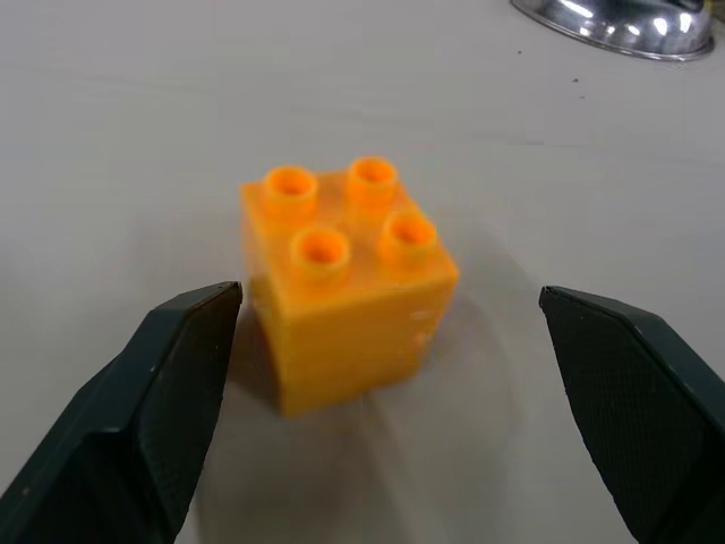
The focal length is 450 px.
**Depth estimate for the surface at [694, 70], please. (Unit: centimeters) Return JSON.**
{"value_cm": 26.8}

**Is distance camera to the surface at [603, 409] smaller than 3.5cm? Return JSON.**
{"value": false}

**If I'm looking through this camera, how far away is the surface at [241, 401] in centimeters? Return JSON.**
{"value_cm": 9.5}

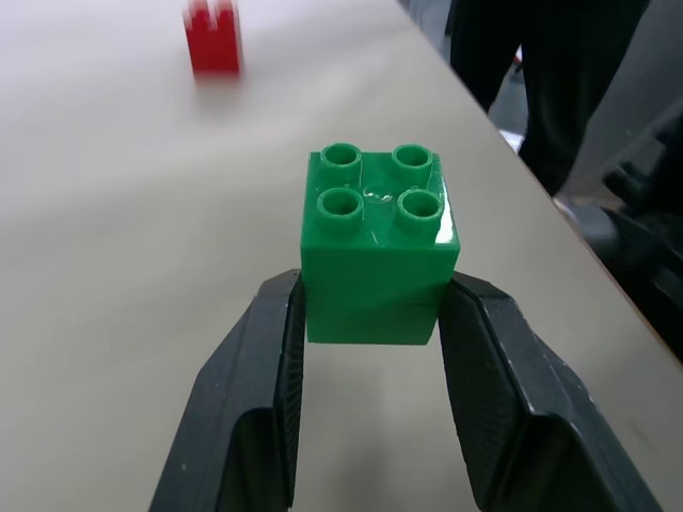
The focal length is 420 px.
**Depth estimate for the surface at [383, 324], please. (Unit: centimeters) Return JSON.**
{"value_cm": 9.8}

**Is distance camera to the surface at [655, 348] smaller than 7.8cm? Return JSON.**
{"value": false}

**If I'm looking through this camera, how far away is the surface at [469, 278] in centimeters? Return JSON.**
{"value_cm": 8.8}

